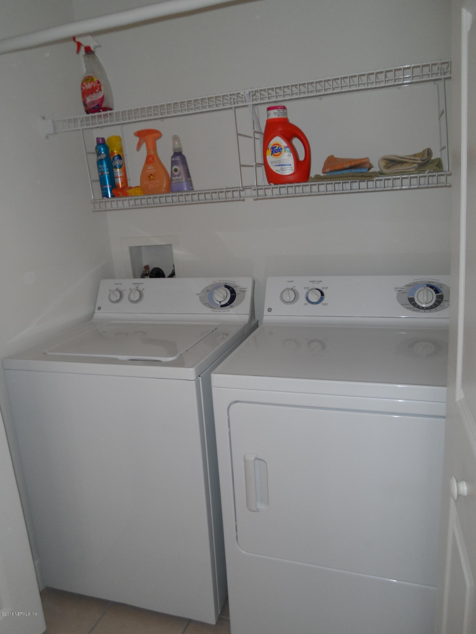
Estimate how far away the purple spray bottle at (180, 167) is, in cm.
170.5
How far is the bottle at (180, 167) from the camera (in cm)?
170.5
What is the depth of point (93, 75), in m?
1.645
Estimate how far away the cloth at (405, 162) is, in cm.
148.3
